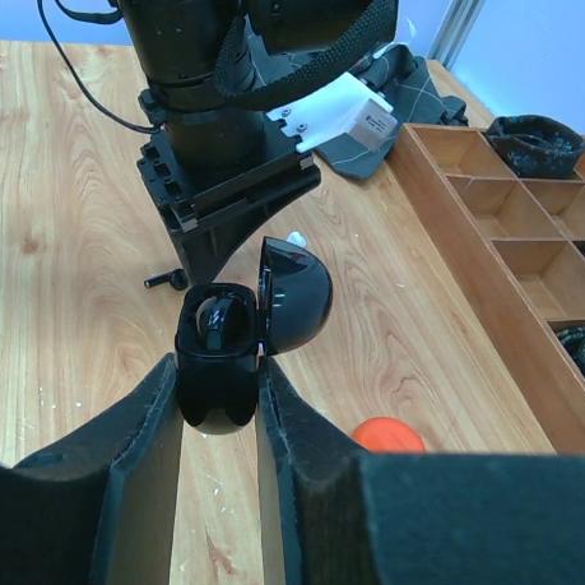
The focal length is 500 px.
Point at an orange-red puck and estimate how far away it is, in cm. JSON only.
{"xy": [382, 433], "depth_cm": 30.9}
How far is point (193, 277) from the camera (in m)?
0.348
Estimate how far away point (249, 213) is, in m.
0.318
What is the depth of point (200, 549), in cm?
26.6
